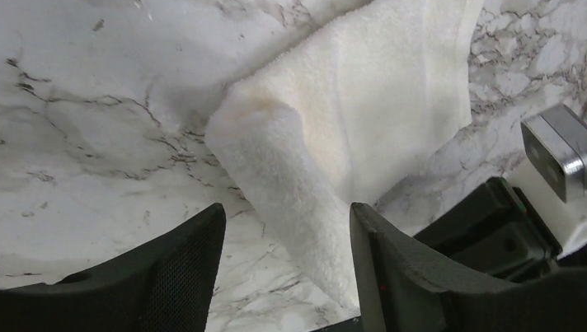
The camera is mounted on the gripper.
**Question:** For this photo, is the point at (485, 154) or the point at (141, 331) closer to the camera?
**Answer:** the point at (141, 331)

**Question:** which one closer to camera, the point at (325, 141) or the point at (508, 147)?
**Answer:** the point at (325, 141)

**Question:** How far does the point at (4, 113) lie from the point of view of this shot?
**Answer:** 5.9 inches

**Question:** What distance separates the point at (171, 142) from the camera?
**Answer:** 7.7 inches

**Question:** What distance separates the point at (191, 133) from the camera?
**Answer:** 7.9 inches

